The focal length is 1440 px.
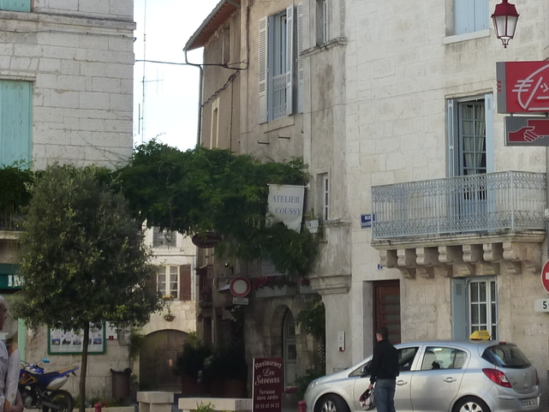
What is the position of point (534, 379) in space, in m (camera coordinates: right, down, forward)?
(4.36, 2.91, 24.08)

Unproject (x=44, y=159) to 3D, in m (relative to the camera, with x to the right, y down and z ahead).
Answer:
(-5.05, -1.03, 32.09)

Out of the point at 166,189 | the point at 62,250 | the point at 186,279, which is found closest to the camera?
the point at 62,250

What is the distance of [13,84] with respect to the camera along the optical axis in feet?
105

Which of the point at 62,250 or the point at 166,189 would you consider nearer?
the point at 62,250

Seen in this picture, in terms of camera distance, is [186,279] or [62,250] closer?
[62,250]

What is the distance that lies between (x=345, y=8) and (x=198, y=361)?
10.4 metres

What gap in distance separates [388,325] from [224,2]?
39.8 ft

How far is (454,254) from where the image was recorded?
28705mm

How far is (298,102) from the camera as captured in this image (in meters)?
34.3

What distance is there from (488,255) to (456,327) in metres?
2.12

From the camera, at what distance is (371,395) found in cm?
2497

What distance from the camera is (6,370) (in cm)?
930

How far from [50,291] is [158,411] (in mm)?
3659

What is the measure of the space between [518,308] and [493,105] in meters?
4.14

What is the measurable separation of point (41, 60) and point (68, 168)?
4.93m

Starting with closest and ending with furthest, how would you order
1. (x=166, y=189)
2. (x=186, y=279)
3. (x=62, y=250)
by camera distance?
(x=62, y=250) < (x=166, y=189) < (x=186, y=279)

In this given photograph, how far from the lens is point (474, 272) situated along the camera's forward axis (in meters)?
29.0

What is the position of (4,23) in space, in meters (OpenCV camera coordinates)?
(-5.92, -4.02, 32.00)

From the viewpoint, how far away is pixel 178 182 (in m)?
32.0

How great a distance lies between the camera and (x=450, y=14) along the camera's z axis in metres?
29.9

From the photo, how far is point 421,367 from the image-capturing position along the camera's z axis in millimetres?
24469
